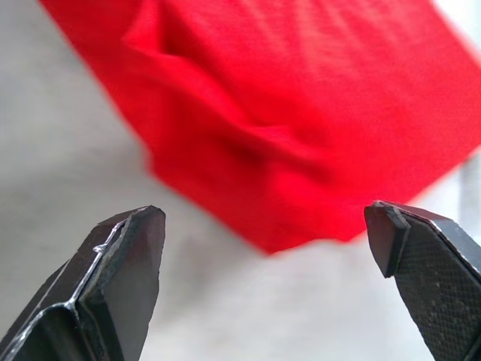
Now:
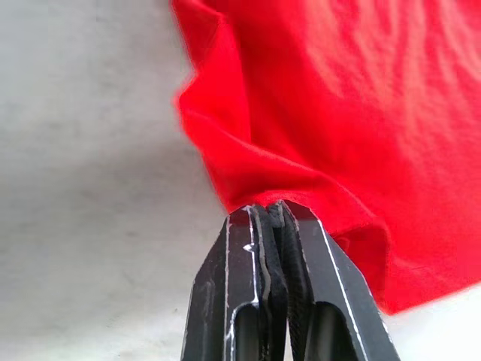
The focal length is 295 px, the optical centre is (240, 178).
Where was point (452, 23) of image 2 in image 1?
out of view
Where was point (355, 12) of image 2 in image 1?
out of view
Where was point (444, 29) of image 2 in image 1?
out of view
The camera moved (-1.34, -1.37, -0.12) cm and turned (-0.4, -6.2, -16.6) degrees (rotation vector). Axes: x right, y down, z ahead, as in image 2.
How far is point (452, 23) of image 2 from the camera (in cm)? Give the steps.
In image 1: out of view, so can't triangulate
Depth by eye ≈ 23.6 cm
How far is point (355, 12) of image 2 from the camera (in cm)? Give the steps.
In image 1: out of view, so can't triangulate
Depth by eye ≈ 19.8 cm
